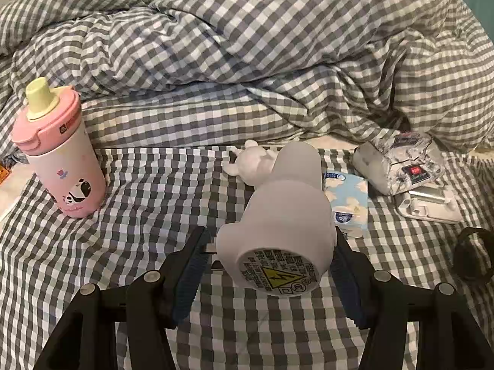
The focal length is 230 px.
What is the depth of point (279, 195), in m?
0.095
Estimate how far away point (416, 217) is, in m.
0.238
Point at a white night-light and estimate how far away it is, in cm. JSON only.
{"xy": [286, 215], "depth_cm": 8.7}
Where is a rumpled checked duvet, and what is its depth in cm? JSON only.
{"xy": [275, 44], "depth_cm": 22.3}
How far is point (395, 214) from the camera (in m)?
0.249
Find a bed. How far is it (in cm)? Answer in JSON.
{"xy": [131, 253], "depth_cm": 19.3}
